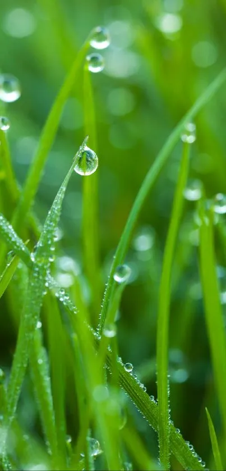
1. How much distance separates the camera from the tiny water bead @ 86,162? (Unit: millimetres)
91
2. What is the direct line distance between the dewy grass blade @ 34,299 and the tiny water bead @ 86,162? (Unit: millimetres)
16
